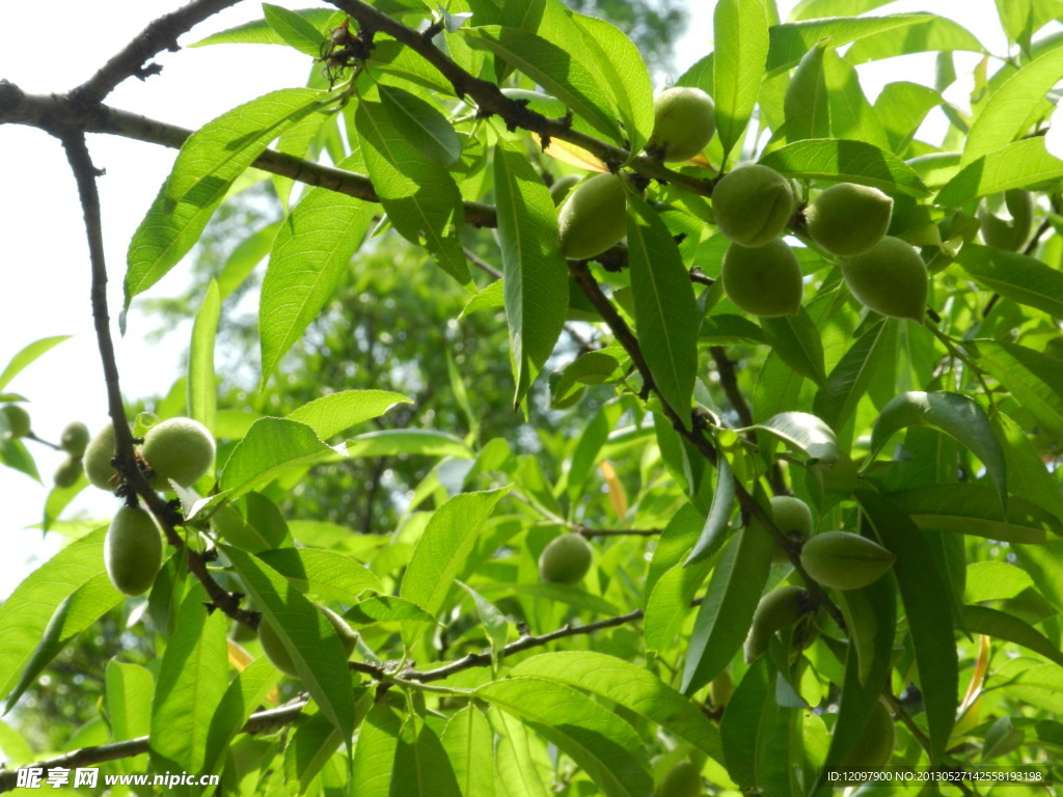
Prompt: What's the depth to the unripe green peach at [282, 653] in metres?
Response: 0.580 meters

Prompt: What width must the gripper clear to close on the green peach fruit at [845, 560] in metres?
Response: 0.023 meters

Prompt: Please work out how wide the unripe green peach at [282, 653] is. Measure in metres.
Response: 0.030 meters

